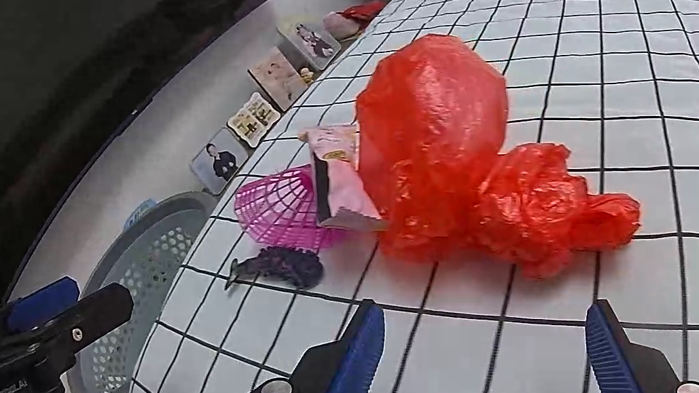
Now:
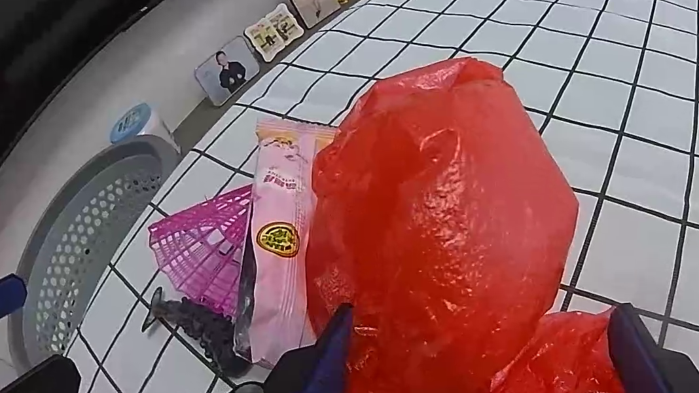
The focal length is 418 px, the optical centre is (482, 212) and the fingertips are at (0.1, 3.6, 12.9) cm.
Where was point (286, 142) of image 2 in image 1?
[323, 129]
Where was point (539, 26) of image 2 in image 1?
[480, 39]
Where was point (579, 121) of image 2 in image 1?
[519, 86]
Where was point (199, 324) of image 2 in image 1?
[278, 258]
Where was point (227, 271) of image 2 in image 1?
[297, 219]
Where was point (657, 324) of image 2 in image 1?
[596, 173]
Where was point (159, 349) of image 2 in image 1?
[240, 301]
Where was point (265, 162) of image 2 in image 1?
[315, 135]
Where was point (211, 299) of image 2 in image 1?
[285, 243]
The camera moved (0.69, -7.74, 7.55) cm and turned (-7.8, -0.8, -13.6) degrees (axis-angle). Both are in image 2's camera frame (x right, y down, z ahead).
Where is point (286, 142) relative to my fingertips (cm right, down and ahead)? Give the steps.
In image 1: (323, 129)
Lens distortion: large, but it mostly cancels out here
Without the rotation = (323, 129) rotated by (7.8, 0.8, 13.6) degrees = (355, 32)
Parallax in y = 32 − 142 = -110 px
Pixels from centre = 32 − 212 = -180 px
Depth = (focal length × move down − pixels from centre × move ahead) ÷ parallax = (418 × (-7.74) − (-180) × 7.55) ÷ (-110) = (-3235.32 − (-1359)) ÷ (-110) = -1876.32 ÷ (-110) = 17.1 cm
Right of the camera ≈ -8.8 cm
Down from the camera ≈ -3.1 cm
From the fingertips = (right, down, depth) − fingertips = (-8.8, -3.1, 17.1) − (0.1, 3.6, 12.9) = (-8.9, -6.7, 4.2) cm
Between the fingers? no
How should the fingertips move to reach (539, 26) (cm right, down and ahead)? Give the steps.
In image 1: (480, 39)
Lens distortion: large, but it mostly cancels out here
Without the rotation = (480, 39) rotated by (7.8, 0.8, 13.6) degrees = (536, -26)
Parallax in y = -26 − 26 = -52 px
Pixels from centre = -26 − 212 = -238 px
Depth = (focal length × move down − pixels from centre × move ahead) ÷ parallax = (418 × (-7.74) − (-238) × 7.55) ÷ (-52) = (-3235.32 − (-1796.9)) ÷ (-52) = -1438.42 ÷ (-52) = 27.7 cm
Right of the camera ≈ 4.0 cm
Down from the camera ≈ -13.3 cm
From the fingertips = (right, down, depth) − fingertips = (4.0, -13.3, 27.7) − (0.1, 3.6, 12.9) = (3.9, -16.9, 14.8) cm
Between the fingers? no
